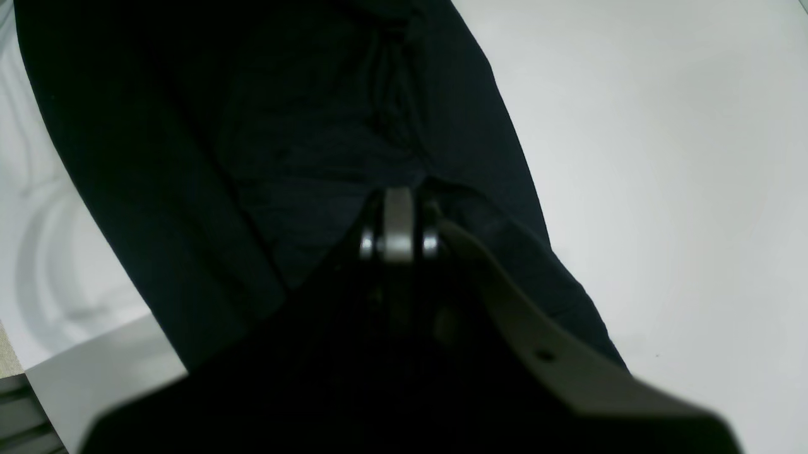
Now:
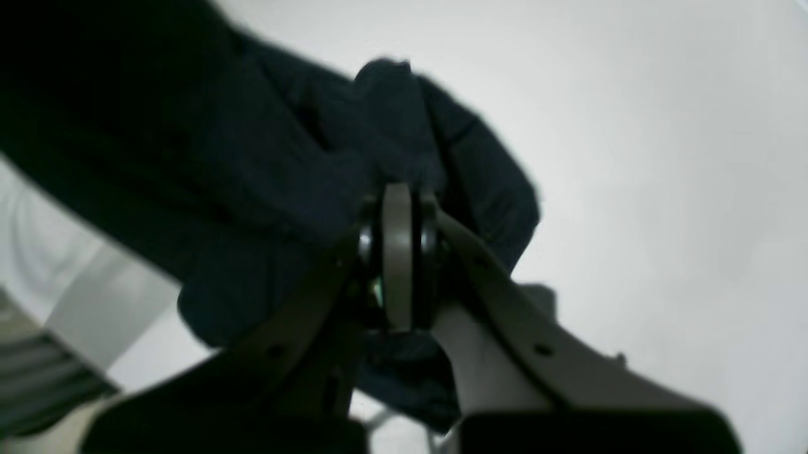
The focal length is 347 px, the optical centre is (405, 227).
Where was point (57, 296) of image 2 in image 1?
[61, 348]
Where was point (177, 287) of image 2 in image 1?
hidden
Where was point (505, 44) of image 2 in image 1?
[727, 302]
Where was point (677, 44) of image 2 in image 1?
out of view
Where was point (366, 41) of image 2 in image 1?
[577, 229]
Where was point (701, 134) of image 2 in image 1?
out of view
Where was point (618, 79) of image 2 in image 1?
out of view
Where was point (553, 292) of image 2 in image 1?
out of view
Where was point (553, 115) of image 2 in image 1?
[749, 404]
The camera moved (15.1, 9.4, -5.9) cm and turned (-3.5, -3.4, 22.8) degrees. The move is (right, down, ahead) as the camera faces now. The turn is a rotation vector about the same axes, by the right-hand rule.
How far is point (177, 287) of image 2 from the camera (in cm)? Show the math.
In image 1: hidden, so can't triangulate
Depth by eye ≈ 31.2 cm
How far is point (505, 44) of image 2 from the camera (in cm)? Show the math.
In image 1: (727, 302)
Lens distortion: small
Corrected for the turn = (727, 302) rotated by (3.5, 3.4, -22.8) degrees = (767, 142)
Shift in x = 767 - 505 = 262 px
Pixels from centre = 767 - 405 = 362 px
Depth = (focal length · move right - pixels from centre · move ahead) / shift = (347 · 15.1 - 362 · (-5.9)) / 262 = (5239.7 - (-2135.8)) / 262 = 7375.5 / 262 = 28.2 cm
